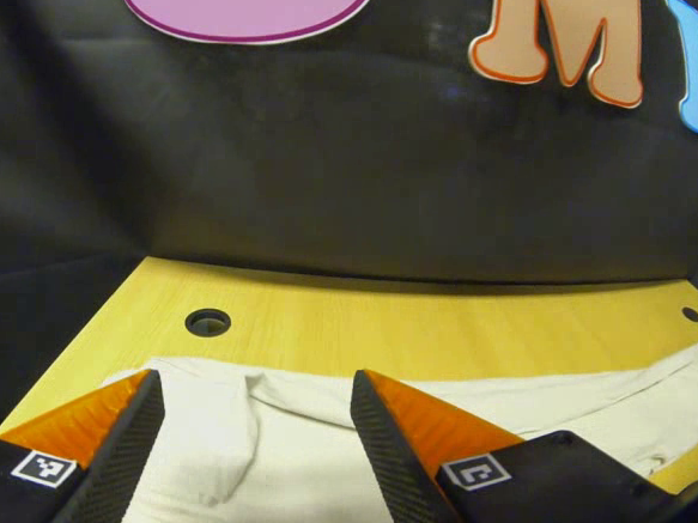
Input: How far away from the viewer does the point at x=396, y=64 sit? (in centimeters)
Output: Maybe 32.9 centimeters.
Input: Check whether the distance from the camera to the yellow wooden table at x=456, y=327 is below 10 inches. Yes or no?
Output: no
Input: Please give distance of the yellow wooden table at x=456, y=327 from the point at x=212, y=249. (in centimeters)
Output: Roughly 34.2 centimeters.
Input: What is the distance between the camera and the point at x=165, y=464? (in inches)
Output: 9.3 inches, roughly.
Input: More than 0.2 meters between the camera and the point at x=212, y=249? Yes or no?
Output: yes
